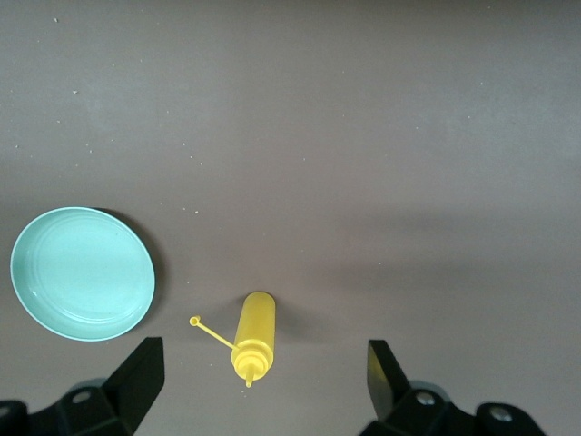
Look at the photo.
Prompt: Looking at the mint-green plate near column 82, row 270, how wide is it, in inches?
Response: ~8 inches

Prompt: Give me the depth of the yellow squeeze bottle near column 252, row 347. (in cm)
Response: ~39 centimetres

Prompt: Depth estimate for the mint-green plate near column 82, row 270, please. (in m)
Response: ~0.51 metres

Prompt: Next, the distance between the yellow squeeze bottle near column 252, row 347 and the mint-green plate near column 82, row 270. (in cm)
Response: ~30 centimetres

